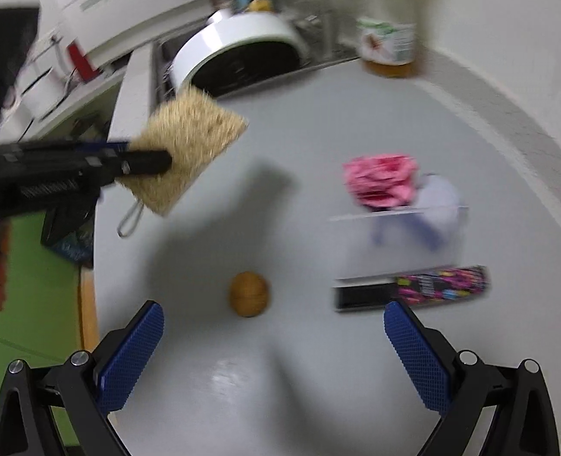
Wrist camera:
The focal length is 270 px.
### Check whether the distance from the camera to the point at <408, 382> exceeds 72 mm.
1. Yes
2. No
1. Yes

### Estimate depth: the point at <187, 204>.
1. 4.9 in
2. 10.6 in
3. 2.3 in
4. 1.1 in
2. 10.6 in

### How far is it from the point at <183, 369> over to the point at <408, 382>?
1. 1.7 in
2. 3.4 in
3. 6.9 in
3. 6.9 in

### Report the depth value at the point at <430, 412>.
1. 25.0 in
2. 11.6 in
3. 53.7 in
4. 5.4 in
4. 5.4 in

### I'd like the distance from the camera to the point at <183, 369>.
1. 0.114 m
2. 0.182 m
2. 0.182 m

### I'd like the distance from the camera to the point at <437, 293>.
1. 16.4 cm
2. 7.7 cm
1. 16.4 cm

